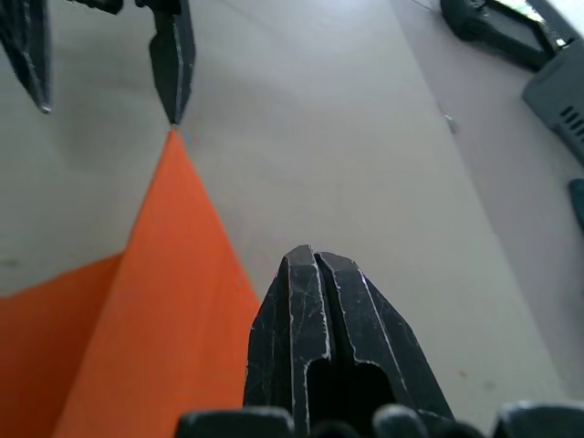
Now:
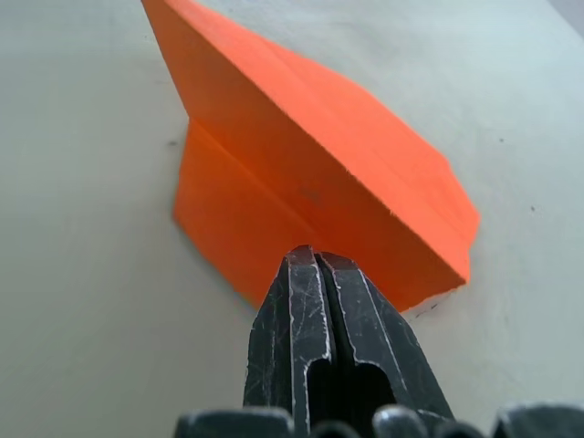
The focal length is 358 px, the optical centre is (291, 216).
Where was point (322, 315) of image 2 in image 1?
on the gripper
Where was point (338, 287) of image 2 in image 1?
on the gripper
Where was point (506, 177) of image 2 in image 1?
hidden
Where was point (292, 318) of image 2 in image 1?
on the gripper
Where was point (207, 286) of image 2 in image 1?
out of view
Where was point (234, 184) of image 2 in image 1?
out of view
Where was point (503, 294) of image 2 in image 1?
out of view
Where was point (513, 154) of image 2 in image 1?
hidden
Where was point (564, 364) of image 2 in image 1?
out of view
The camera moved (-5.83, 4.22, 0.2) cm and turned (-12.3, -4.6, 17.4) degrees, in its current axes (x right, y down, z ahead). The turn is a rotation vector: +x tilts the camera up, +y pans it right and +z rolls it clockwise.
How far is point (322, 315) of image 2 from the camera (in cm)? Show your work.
Same point in image 1: it moves with the camera, so can't triangulate
Estimated depth ≈ 6.4 cm
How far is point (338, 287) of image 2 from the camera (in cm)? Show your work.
Same point in image 1: it moves with the camera, so can't triangulate
Estimated depth ≈ 7.1 cm
